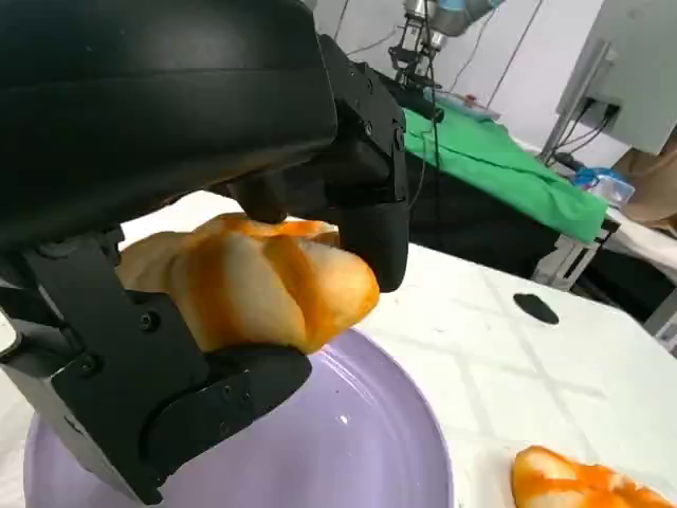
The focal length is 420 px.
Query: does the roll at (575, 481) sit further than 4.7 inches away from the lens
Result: Yes.
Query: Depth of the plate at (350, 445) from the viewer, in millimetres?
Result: Depth: 236 millimetres.
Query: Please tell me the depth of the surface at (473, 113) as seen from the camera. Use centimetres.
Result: About 133.8 centimetres from the camera.
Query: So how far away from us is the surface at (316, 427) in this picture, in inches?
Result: 9.4 inches.
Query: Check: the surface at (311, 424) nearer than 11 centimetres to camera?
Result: No.
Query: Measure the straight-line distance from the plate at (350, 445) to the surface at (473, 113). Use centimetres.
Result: My estimate is 130.6 centimetres.
